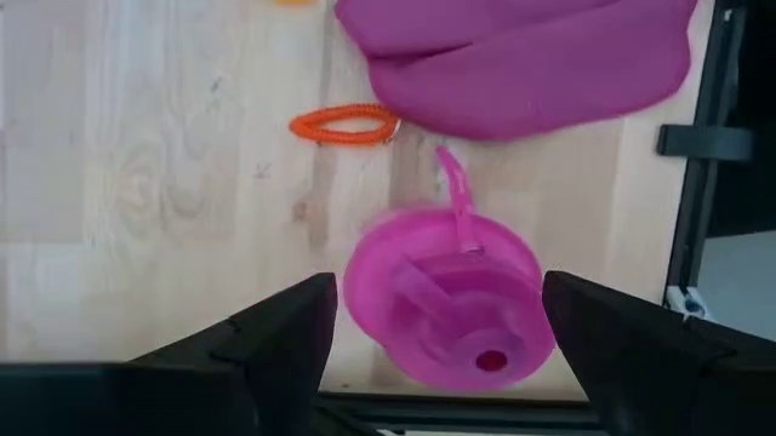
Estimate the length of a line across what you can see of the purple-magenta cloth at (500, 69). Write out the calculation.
Physical span: about 17.0 cm
Edge pixels: (369, 69), (688, 69)
Span in pixels = 688 - 369 = 319 px
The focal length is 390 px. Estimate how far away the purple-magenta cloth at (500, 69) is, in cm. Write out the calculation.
Distance = focal length * physical span / span in pixels = 390 * 17.0 / 319 = 20.8 cm
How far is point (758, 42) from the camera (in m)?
0.21
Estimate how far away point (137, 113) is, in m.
0.20
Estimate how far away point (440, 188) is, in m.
0.21
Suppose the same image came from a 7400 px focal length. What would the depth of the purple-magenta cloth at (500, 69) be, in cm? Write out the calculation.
Distance = focal length * physical span / span in pixels = 7400 * 17.0 / 319 = 394.4 cm
